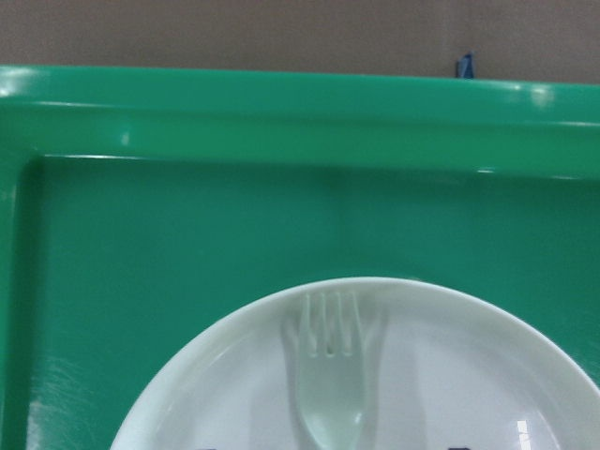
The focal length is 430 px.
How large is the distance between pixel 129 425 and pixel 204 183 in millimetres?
89

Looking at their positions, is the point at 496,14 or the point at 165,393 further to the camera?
the point at 496,14

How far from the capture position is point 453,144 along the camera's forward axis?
0.490 ft

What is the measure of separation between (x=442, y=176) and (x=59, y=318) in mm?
158

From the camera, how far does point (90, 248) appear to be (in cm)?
17.0

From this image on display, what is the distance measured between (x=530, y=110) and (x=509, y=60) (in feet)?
0.15

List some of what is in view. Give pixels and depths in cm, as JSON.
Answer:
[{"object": "plate", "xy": [449, 356], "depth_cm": 15.7}]

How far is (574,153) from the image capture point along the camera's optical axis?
150 millimetres

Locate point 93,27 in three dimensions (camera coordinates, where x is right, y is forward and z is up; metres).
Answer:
(-0.084, 0.176, 0.081)

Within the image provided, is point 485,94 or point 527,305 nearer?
point 485,94

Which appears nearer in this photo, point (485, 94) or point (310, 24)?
point (485, 94)

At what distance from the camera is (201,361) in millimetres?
151

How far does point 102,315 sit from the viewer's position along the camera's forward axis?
169mm

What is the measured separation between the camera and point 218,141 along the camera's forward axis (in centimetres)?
15.9

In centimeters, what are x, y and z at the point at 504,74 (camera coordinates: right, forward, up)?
(8.0, 17.0, 5.9)

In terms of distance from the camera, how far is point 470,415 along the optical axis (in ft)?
0.51

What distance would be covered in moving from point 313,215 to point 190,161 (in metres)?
0.05

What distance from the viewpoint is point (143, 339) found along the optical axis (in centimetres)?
16.8
